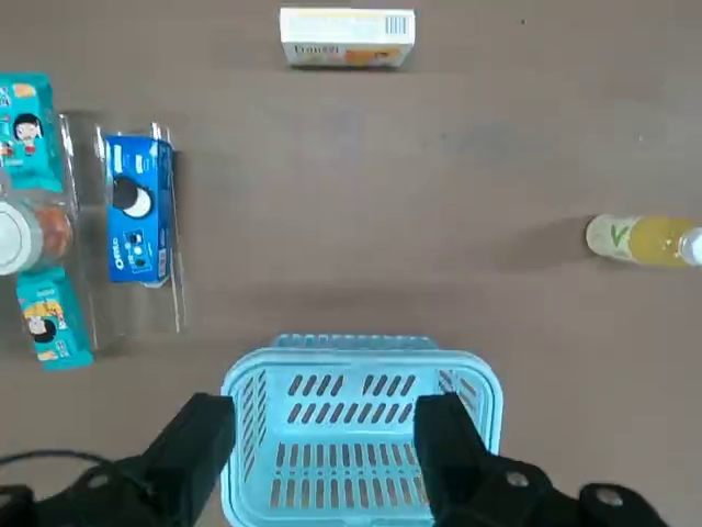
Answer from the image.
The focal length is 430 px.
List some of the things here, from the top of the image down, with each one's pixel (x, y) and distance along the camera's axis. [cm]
1. white orange box: [309, 36]; 48.6 cm
2. blue Oreo cookie box: [138, 170]; 50.6 cm
3. clear jar with white lid: [35, 234]; 43.3 cm
4. yellow drink bottle: [652, 240]; 51.2 cm
5. clear plastic tray: [111, 311]; 61.3 cm
6. light blue plastic basket: [324, 424]; 66.2 cm

